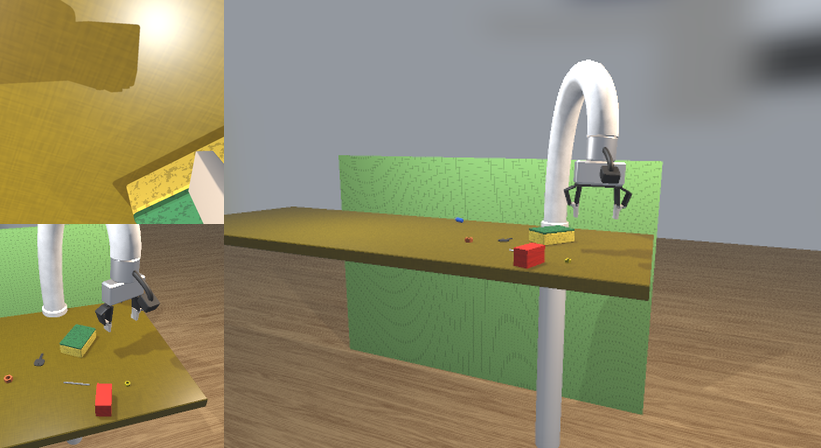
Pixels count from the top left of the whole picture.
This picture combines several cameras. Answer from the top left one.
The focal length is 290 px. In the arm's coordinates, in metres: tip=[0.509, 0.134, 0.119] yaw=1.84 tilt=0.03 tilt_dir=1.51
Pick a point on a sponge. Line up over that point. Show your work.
Sponge: pixel (173, 179)
Going straight down, the gripper lands at: (79, 96)
Error right in the image ≈ 0.065 m
Error up in the image ≈ -0.062 m
Image right, in the arm's axes = (cos(yaw), sin(yaw)) = (cos(1.84), sin(1.84)) = (-0.266, 0.964)
Image up, in the arm's axes = (-sin(yaw), cos(yaw)) = (-0.964, -0.266)
Move = error right · image right + error up · image up = 0.065 · (-0.266, 0.964) + (-0.062) · (-0.964, -0.266) = (0.042, 0.079) m
Goal = tip + move = (0.509, 0.134) + (0.042, 0.079) = (0.551, 0.213) m
Distance to move = √(0.042² + 0.079²) = 0.089 m
Lined up already (within 0.02 m)? 0.089 ≥ 0.02, so no
